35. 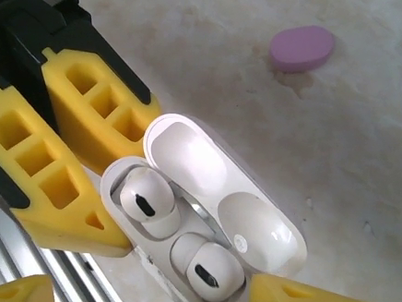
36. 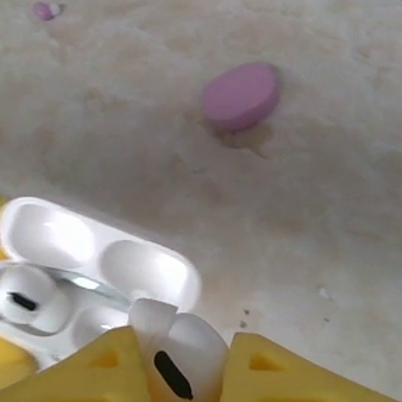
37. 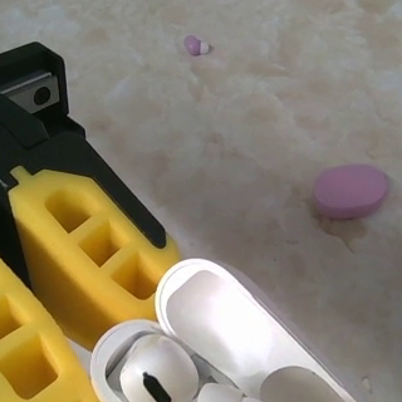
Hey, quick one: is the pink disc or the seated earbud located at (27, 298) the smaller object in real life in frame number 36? seated earbud
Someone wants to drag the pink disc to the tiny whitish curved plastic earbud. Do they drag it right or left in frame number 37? left
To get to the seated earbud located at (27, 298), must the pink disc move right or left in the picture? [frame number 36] left
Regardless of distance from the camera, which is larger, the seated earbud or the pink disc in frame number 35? pink disc
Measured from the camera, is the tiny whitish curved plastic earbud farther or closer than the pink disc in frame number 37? closer
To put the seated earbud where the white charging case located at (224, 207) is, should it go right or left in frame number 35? right
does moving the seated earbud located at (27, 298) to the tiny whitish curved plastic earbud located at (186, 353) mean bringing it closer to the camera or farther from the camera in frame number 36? closer
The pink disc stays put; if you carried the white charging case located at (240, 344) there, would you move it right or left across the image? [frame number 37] right
